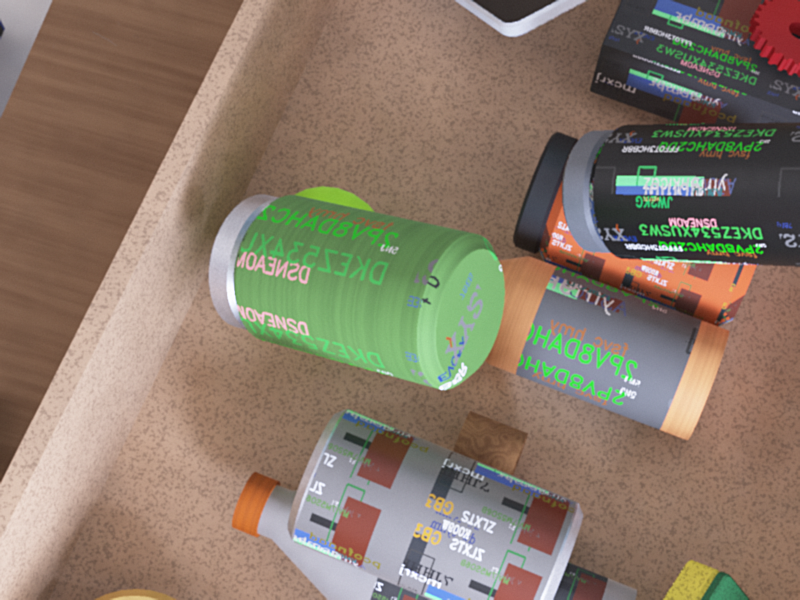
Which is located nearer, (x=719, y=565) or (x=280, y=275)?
(x=280, y=275)

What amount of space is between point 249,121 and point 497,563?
0.29 meters

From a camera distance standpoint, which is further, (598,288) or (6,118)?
(6,118)

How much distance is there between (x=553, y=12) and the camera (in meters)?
0.83

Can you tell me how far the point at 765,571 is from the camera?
0.82 m

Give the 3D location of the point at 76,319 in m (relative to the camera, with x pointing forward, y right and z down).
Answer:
(0.874, -0.176, 0.011)

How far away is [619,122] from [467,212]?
103 mm

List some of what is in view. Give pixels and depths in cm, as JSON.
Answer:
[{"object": "cylinder", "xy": [491, 442], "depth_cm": 81.5}]

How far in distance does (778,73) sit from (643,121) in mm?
84

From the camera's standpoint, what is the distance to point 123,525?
832 mm

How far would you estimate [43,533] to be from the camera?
0.77 m

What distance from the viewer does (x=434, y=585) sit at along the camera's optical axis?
0.71 meters

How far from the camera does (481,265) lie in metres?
0.72

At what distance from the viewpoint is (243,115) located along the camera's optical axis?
83.6cm

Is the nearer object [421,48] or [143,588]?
[143,588]

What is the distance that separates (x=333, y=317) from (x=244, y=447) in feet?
0.50

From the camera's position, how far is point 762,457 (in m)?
0.84

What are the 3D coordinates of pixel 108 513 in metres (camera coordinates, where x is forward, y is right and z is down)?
(0.834, -0.152, 0.111)
